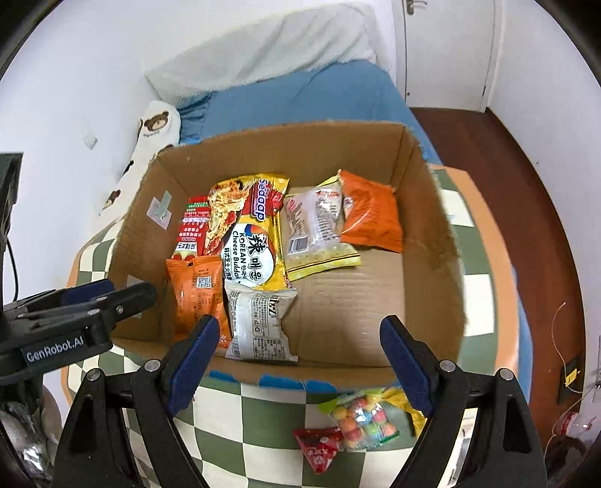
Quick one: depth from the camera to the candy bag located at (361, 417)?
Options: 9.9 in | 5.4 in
9.9 in
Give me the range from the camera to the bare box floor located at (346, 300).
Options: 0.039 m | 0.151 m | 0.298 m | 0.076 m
0.298 m
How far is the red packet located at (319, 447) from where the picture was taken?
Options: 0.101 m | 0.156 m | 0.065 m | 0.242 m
0.242 m
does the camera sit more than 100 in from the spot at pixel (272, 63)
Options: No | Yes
No
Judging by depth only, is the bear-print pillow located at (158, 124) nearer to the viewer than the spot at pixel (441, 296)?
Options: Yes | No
No
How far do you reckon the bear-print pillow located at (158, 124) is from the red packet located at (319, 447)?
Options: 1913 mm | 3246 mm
1913 mm
